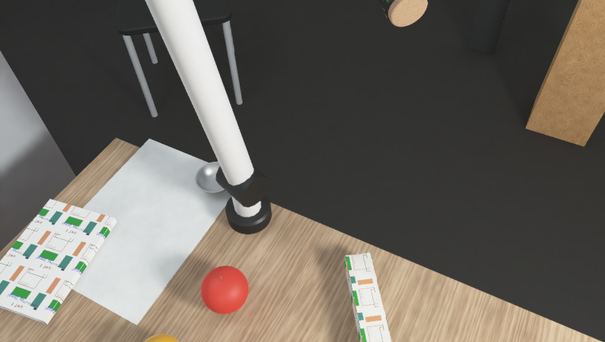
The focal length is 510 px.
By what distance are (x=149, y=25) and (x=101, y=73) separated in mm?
683

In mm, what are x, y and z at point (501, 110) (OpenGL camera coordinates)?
(865, 263, -2217)

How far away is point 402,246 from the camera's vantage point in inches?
70.97

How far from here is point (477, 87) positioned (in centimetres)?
231.7

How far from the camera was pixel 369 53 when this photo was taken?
2.495 meters

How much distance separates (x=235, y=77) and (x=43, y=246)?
1364 millimetres

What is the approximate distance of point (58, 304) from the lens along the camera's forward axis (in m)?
0.866

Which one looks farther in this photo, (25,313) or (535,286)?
(535,286)

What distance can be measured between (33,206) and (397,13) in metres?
1.072

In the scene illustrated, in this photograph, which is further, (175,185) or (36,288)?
(175,185)

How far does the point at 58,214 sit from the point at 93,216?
0.070 metres

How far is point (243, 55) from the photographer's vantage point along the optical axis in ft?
8.265

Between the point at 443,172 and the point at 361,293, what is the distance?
4.210 feet

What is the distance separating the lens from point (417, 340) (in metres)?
0.816

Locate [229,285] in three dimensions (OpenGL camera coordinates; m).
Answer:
(-0.117, -0.182, -0.811)

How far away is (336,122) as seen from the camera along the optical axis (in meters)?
2.202

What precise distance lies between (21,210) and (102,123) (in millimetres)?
982

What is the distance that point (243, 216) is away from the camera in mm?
936

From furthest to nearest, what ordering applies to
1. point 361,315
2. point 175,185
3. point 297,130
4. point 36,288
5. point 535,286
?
point 297,130 > point 535,286 > point 175,185 > point 36,288 > point 361,315

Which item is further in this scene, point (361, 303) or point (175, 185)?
point (175, 185)

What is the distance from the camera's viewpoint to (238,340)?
826 mm

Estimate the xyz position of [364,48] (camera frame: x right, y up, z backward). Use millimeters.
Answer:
(309, 606, -2521)

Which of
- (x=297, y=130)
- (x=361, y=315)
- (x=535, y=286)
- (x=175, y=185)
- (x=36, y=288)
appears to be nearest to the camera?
(x=361, y=315)
